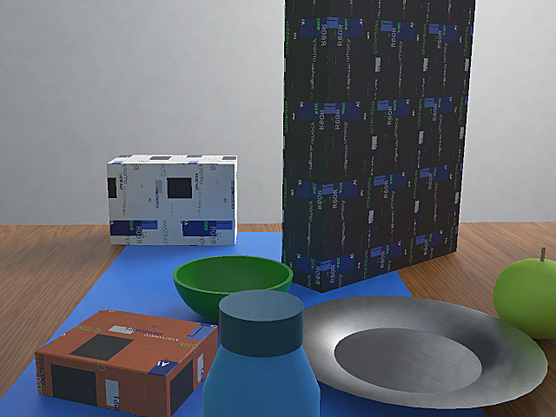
What is the depth value of the plate at 420,352? A rough figure will do. Say it as you would aloud.
Forty-two centimetres.
does the camera sit more than 50 centimetres from the box at 128,362
Return a boolean.
False
Is the bowl at 227,280 at a shallower depth than pixel 124,156? Return a boolean.
True
How far apart, point to point, are the box at 128,362 and the bowl at 227,280? A rough figure will do. Say it as you would aloud.
Eighteen centimetres.
